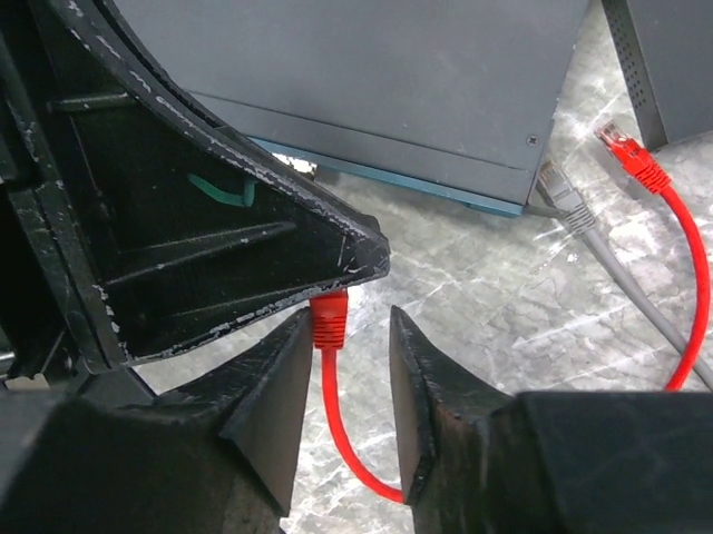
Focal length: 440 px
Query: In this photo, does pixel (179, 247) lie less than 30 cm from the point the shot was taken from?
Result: Yes
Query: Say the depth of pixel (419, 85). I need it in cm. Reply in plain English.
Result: Along the camera's viewing axis, pixel (419, 85) is 21.5 cm out.
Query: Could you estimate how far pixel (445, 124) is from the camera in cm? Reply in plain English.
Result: Looking through the camera, pixel (445, 124) is about 21.3 cm away.
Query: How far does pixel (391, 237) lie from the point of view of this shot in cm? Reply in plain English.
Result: The depth of pixel (391, 237) is 26.6 cm.
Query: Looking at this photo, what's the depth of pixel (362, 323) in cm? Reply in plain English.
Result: The scene depth at pixel (362, 323) is 27.2 cm.
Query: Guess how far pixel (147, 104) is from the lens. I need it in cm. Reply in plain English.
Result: The camera is separated from pixel (147, 104) by 9.3 cm.
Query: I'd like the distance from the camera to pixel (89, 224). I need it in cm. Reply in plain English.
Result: In camera coordinates, pixel (89, 224) has a depth of 9.8 cm.
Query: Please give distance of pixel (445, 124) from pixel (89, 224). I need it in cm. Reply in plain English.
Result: distance from pixel (445, 124) to pixel (89, 224) is roughly 16.5 cm
